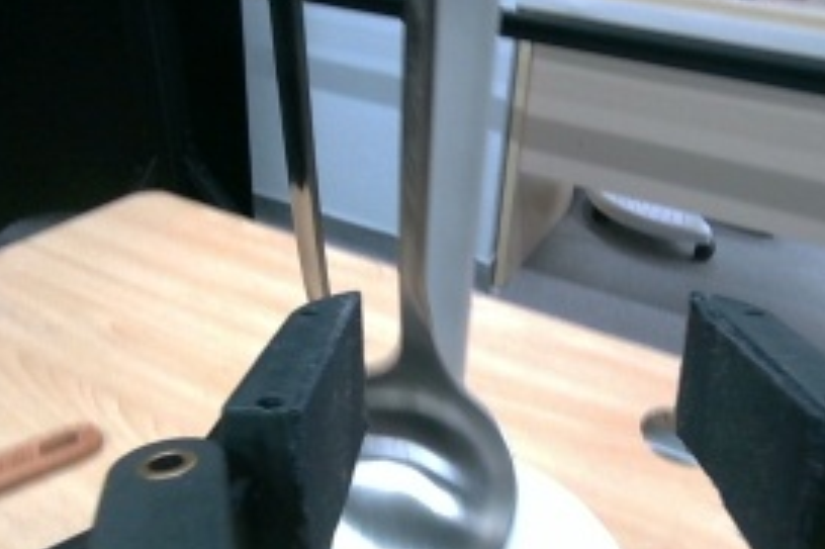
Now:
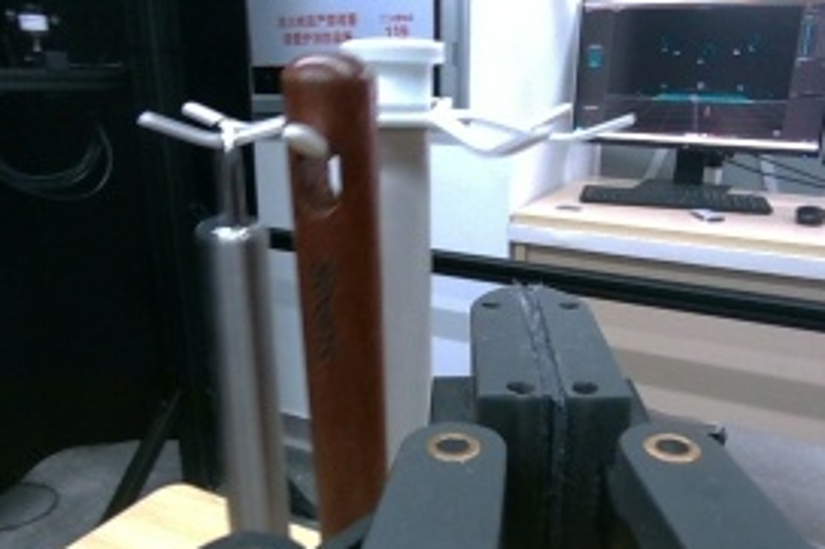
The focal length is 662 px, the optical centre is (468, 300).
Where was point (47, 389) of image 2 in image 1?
[12, 144]
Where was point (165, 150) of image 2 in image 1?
out of view
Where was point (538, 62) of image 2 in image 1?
out of view
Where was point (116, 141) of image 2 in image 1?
out of view
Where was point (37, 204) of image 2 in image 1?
out of view
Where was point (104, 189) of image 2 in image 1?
out of view
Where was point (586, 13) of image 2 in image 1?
out of view
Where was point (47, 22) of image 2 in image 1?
out of view
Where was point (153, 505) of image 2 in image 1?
[129, 208]
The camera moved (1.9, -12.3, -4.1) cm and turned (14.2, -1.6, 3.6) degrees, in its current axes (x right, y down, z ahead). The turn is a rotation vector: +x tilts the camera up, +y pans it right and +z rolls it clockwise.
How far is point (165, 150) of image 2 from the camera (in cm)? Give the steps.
In image 1: out of view, so can't triangulate
Depth: about 140.0 cm
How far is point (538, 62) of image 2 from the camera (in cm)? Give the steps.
In image 1: out of view, so can't triangulate
Depth: about 154.1 cm
